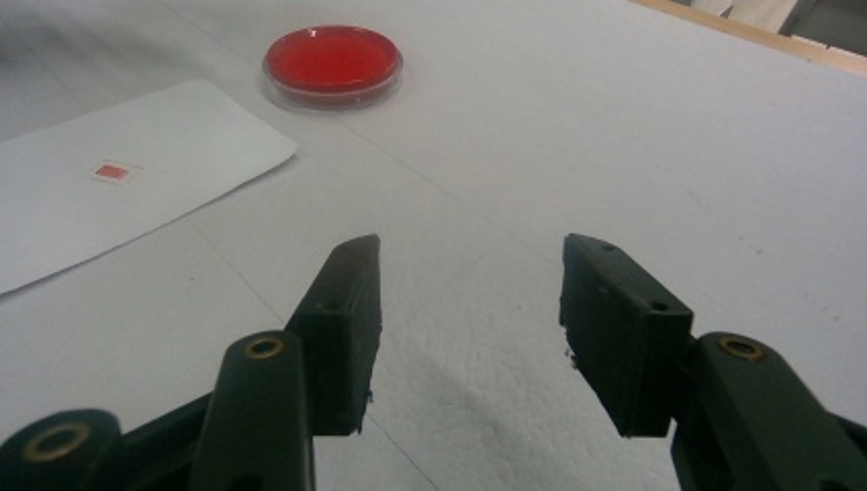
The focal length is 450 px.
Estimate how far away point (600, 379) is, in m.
0.084
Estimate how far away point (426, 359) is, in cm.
14.8
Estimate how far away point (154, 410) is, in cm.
13.1
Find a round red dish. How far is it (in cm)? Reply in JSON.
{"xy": [332, 64], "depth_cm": 25.3}
